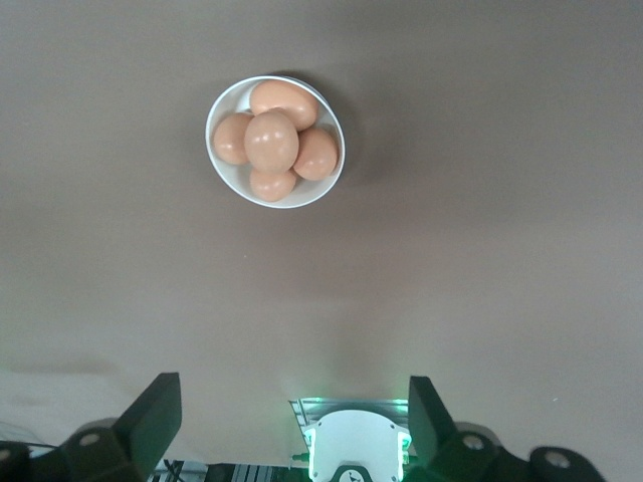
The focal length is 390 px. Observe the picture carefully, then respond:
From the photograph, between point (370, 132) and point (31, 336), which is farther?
point (31, 336)

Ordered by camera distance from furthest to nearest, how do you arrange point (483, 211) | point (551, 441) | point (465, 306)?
1. point (551, 441)
2. point (465, 306)
3. point (483, 211)

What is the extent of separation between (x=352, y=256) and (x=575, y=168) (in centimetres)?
23.9

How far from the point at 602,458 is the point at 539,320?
0.399m

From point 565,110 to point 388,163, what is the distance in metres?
0.156

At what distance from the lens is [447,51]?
31.3cm

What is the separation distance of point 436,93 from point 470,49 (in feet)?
0.136

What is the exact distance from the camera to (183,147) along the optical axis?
0.390 meters

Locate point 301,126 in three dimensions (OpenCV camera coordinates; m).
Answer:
(-0.019, -0.098, 0.325)

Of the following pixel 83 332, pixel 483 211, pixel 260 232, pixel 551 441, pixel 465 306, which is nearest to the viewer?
pixel 483 211

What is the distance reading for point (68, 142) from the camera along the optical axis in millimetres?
400

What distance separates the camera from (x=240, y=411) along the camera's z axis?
0.710 m

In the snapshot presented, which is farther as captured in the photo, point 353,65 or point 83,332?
point 83,332

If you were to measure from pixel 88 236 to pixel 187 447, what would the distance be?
57.6 cm

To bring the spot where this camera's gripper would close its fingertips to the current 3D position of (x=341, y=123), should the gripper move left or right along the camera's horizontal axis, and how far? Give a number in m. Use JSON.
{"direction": "right", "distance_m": 0.027}

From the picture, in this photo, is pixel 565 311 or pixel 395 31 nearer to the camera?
pixel 395 31

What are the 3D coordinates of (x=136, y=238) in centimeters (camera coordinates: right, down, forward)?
(-23.0, -0.5, 47.3)

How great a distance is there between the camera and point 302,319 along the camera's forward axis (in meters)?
0.534

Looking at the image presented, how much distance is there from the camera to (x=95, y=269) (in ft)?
1.692

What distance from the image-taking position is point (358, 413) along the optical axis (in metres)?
0.630

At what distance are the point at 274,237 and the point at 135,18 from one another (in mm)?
244

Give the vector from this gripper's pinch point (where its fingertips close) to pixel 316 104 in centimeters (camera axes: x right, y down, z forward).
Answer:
(0.5, -17.3, 15.5)

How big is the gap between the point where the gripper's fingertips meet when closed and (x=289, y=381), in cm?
49.8

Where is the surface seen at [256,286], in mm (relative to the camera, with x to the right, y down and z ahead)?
(-87, 57, 502)

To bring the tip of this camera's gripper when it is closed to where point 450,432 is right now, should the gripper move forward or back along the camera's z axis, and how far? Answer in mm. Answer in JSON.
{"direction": "back", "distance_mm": 51}

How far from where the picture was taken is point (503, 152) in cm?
35.8

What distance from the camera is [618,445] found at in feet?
2.109
